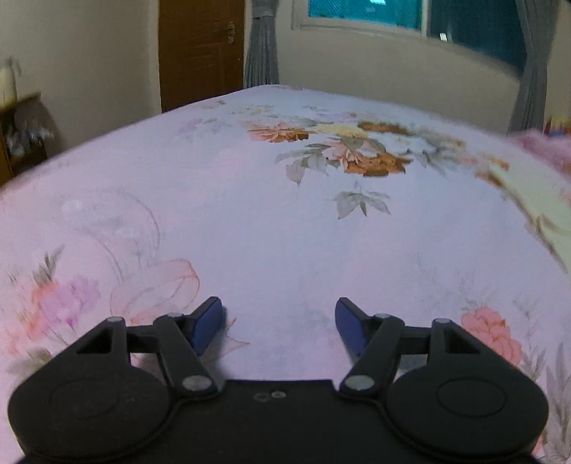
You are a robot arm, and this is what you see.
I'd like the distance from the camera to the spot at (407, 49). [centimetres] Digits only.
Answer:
133.6
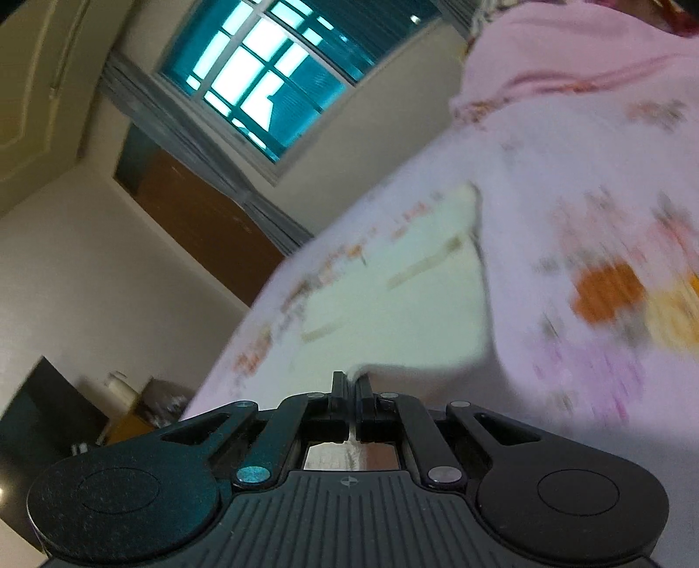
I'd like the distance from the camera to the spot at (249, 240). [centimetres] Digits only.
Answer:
257.3
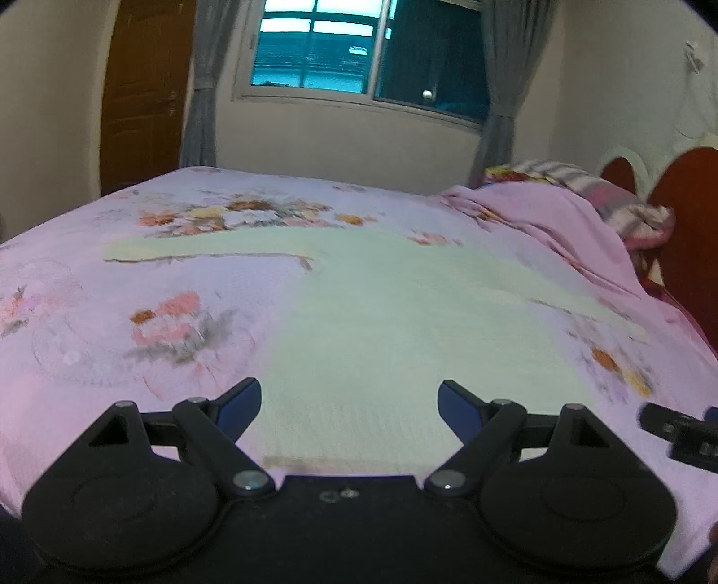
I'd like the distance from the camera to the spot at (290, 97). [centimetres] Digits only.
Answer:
177.8
